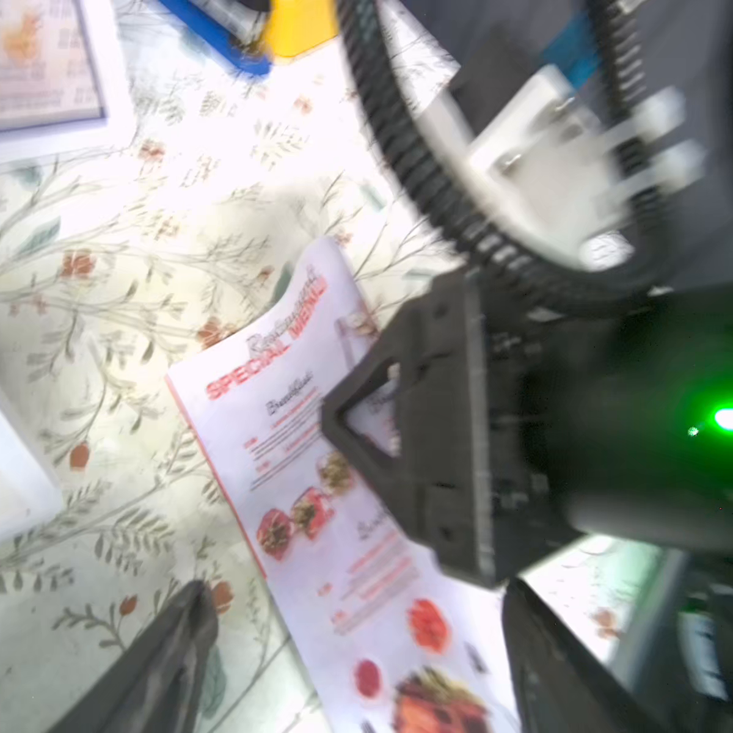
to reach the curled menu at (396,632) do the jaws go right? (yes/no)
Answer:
yes
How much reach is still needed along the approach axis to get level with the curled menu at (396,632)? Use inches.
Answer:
2.0 inches
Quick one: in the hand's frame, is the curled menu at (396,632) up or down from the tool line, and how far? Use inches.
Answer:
down 3.7 inches
